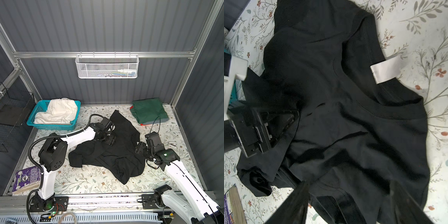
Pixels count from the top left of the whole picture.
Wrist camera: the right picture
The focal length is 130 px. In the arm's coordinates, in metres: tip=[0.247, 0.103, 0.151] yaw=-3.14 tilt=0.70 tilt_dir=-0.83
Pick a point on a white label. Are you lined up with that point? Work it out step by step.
White label: at (386, 68)
Going straight down, the gripper lands at: (389, 149)
Offset right in the picture ~ -0.001 m
Offset up in the picture ~ 0.122 m
Picture right, in the arm's axes = (cos(yaw), sin(yaw)) = (cos(-3.14), sin(-3.14)) = (-1.000, -0.002)
Picture up, in the arm's axes = (-sin(yaw), cos(yaw)) = (0.002, -1.000)
Move = offset right * picture right + offset up * picture up = -0.001 * (-1.000, -0.002) + 0.122 * (0.002, -1.000) = (0.001, -0.122) m
Target = tip + move = (0.247, 0.103) + (0.001, -0.122) = (0.248, -0.019) m
Length of the move = sqrt(0.001**2 + (-0.122)**2) = 0.122 m
Lined up (within 0.02 m)? 0.122 >= 0.02, so no
